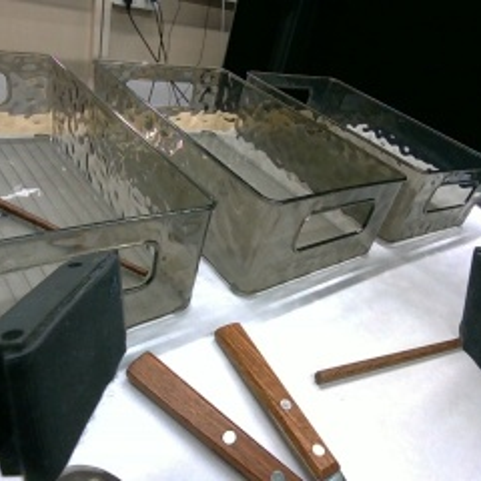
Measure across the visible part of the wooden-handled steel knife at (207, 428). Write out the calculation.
Physical size ≈ 1.4 cm
Opposite edges: (200, 438), (221, 414)
Apparent size = √((221 - 200)² + (438 - 414)²) = 32 px
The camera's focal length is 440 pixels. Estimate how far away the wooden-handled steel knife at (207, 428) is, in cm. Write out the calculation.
Depth = focal length × physical size / apparent size = 440 × 1.4 / 32 = 19.2 cm
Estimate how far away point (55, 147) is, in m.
0.397
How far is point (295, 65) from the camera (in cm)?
130.0
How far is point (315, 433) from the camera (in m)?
0.207
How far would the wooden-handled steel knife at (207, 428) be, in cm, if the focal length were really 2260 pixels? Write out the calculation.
Depth = focal length × physical size / apparent size = 2260 × 1.4 / 32 = 98.9 cm
